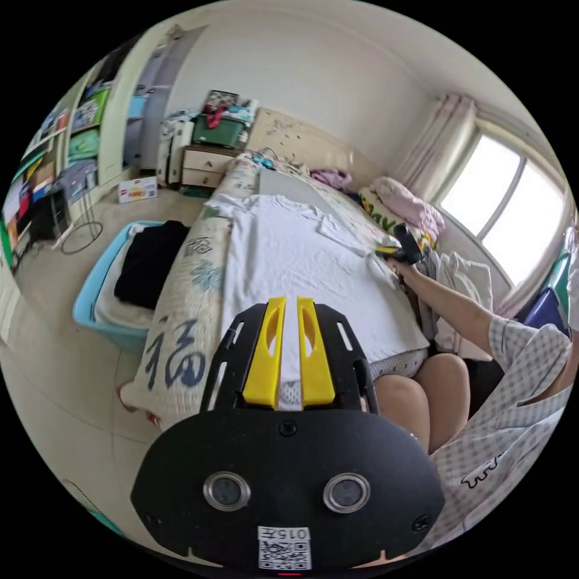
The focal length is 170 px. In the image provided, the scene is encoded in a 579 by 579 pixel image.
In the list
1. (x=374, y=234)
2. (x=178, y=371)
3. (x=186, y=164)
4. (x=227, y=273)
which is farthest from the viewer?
(x=186, y=164)

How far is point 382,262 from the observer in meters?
0.657

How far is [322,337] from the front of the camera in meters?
0.088

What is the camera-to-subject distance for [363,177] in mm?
1948

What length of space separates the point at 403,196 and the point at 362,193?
543 mm

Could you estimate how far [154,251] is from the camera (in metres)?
0.452

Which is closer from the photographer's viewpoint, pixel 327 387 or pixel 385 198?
pixel 327 387

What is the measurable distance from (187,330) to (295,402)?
0.169 m

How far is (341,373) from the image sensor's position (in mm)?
69

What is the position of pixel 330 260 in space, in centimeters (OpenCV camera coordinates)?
(10.6, -9.0, 44.3)

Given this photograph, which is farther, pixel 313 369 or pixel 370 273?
pixel 370 273

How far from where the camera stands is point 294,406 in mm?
191

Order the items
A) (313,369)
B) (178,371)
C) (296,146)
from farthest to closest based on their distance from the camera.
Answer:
(296,146) > (178,371) > (313,369)

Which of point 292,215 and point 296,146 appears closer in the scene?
point 292,215

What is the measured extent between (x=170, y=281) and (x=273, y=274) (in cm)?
19.1

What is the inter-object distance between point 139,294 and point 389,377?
677 mm

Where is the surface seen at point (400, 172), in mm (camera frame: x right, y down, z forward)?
(1459, -1620, 1622)

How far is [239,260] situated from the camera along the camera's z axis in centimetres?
31.6

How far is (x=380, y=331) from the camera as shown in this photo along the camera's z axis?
0.330 meters

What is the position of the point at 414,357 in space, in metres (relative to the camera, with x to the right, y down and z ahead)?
(0.308, 0.160, 0.342)

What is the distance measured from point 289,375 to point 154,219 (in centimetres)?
145.1

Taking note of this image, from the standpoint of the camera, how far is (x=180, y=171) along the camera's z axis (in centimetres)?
119.2

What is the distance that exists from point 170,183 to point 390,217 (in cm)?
219.3
